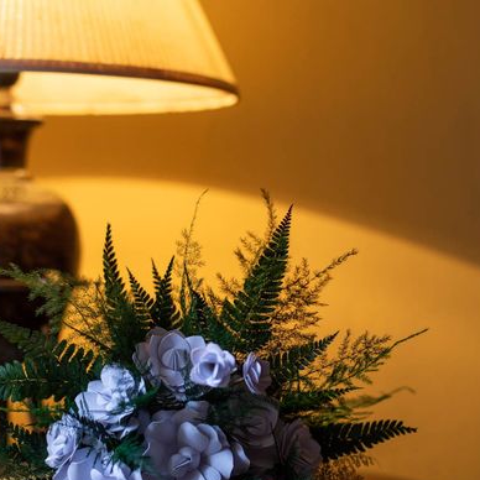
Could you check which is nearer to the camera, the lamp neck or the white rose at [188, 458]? The nearer one is the white rose.
